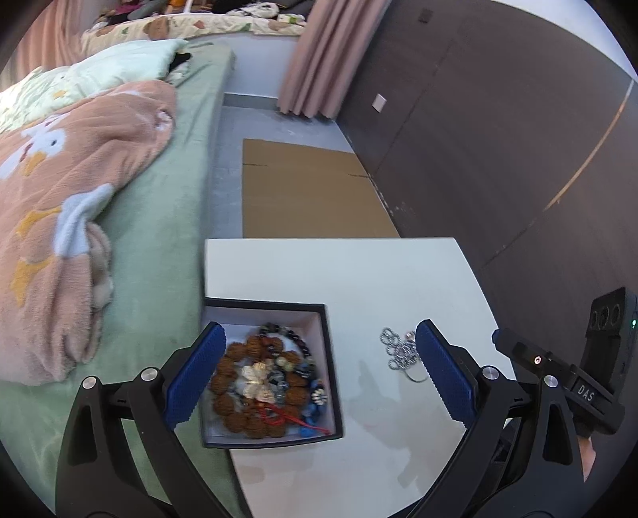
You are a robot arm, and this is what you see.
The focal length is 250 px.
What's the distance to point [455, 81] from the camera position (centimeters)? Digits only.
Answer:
68.7
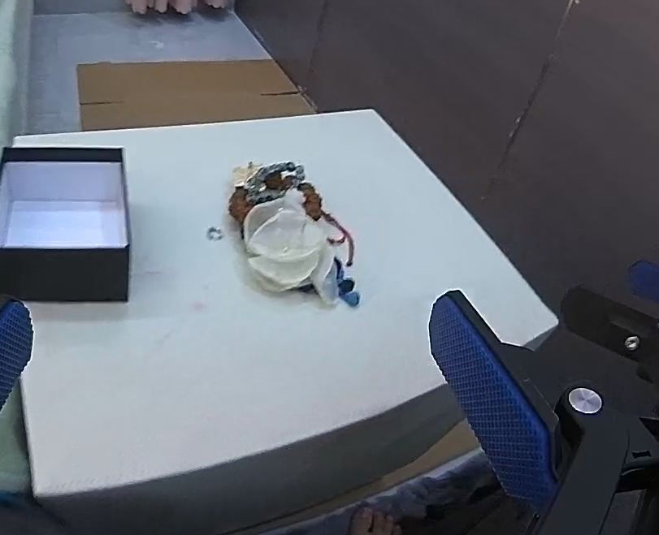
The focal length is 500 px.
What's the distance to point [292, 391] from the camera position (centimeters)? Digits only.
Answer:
34.5
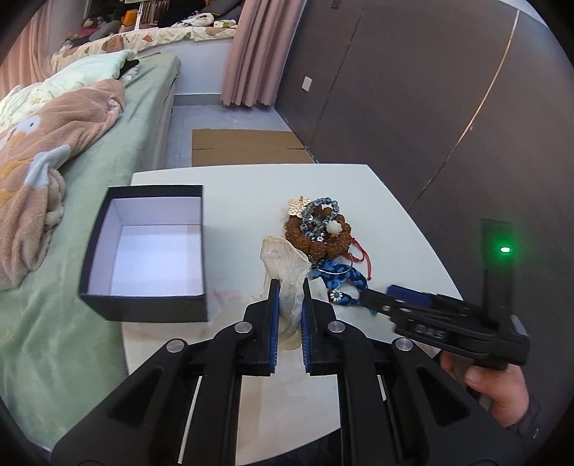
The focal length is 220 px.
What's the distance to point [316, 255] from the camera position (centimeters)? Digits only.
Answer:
23.4
